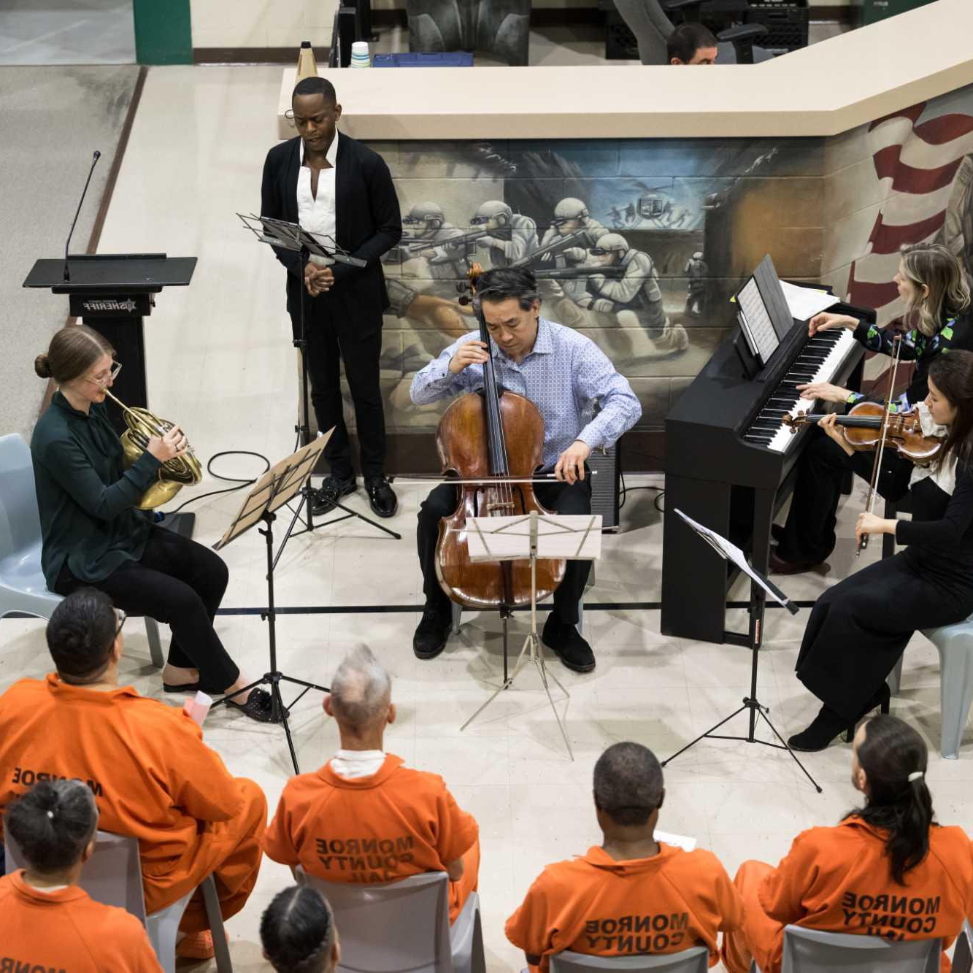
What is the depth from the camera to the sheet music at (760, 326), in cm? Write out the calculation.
Edges: (741, 289), (770, 358)
Real size across the line of sight ≈ 25.6 cm
Size in pixels = √((770 - 741)² + (358 - 289)²) = 75 px
Focal length ≈ 1690 px
Depth = focal length · real size / size in pixels = 1690 · 25.6 / 75 = 576.9 cm
